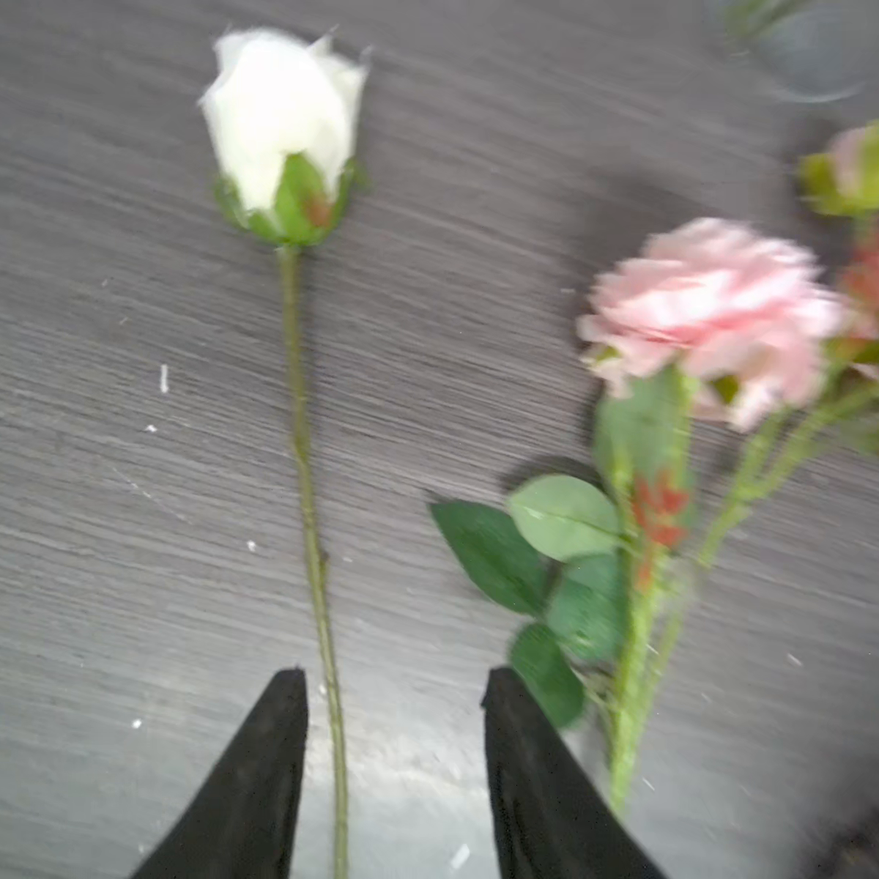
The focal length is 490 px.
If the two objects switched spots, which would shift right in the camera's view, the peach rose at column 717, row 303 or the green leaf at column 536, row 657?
The green leaf

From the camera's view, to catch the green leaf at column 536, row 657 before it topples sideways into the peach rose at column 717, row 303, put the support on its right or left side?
Right

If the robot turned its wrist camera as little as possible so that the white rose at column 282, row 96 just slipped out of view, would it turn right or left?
Right

